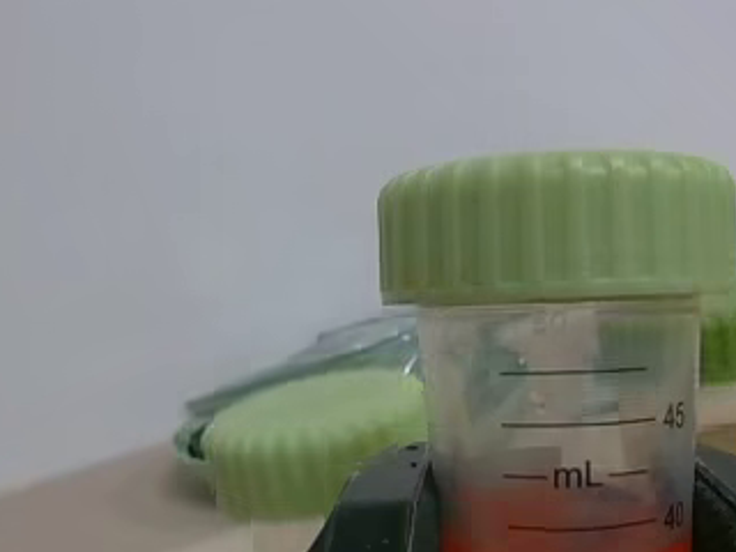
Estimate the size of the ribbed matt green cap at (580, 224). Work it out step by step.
Real size ≈ 3.3 cm
Opposite edges: (380, 234), (734, 218)
Size in the image = √((734 - 380)² + (234 - 218)²) = 354 px
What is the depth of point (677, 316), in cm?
8.4
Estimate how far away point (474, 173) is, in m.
0.077
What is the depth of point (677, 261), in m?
0.079
